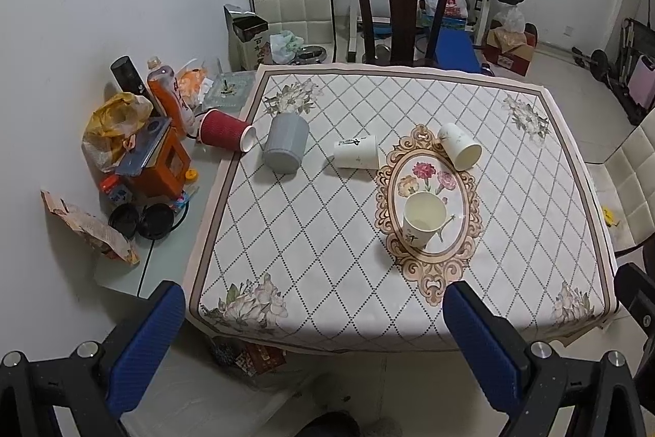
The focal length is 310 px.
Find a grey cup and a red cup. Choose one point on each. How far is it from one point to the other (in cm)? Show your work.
Grey cup: at (282, 154), depth ≈ 60.2 cm
Red cup: at (223, 131), depth ≈ 65.9 cm
Offset in the image plane ≈ 15.1 cm
Depth offset = 65.9 - 60.2 = 5.7 cm
Distance = √(offset in the image plane² + depth offset²) = √(15.1² + 5.7²) = 16.1 cm
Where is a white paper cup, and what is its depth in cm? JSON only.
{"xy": [461, 147], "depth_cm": 57.4}
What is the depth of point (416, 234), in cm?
48.4
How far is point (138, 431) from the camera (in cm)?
42.6
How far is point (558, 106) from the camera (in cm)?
168.3
